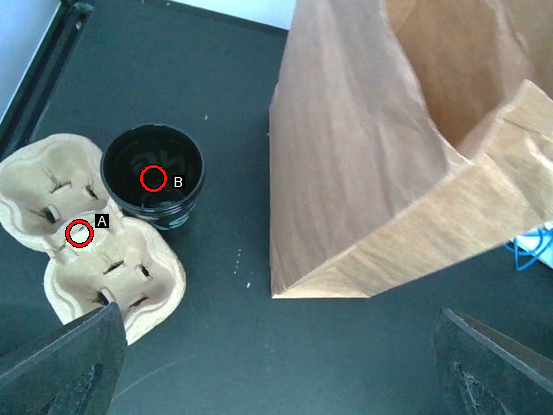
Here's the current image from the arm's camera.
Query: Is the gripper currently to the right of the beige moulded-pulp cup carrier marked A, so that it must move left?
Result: Yes.
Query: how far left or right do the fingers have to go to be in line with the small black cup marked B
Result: Left 5.6 inches.
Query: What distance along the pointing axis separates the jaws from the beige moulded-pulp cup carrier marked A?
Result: About 7.4 inches.
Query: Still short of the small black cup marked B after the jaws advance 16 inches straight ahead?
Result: No.
